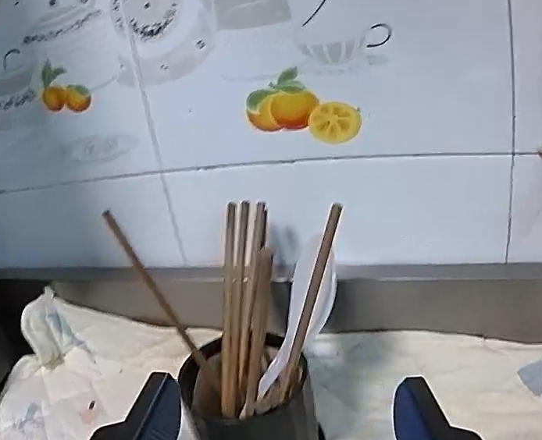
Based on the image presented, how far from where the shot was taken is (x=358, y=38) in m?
0.37

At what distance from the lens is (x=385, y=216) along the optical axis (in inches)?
17.14

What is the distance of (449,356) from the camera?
0.43 m

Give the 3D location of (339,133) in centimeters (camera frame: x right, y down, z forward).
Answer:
(5.9, -7.6, 41.2)

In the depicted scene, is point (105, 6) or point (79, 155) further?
point (79, 155)

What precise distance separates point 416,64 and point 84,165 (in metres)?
0.35

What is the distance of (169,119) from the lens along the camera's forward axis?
1.456 feet

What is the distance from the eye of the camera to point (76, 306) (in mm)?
550

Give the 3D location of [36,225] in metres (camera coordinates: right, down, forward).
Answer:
(-0.294, 0.003, 0.551)

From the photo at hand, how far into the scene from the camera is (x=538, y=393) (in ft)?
1.26

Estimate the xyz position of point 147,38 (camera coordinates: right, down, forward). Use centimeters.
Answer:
(-11.4, -16.9, 41.2)

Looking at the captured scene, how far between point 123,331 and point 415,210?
353mm

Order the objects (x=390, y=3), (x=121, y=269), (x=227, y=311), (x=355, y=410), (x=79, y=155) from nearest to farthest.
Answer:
(x=390, y=3) < (x=227, y=311) < (x=355, y=410) < (x=79, y=155) < (x=121, y=269)

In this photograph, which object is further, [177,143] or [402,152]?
[177,143]

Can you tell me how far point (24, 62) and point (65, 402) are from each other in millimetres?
385

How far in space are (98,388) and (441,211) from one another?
0.42 metres

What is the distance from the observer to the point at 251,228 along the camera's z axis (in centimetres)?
41.9

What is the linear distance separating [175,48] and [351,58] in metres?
0.16

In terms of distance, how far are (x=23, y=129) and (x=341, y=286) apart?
38.9cm

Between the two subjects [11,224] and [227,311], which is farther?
[11,224]

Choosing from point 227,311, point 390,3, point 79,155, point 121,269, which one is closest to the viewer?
point 390,3

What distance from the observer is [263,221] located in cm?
41.6

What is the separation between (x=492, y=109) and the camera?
366mm
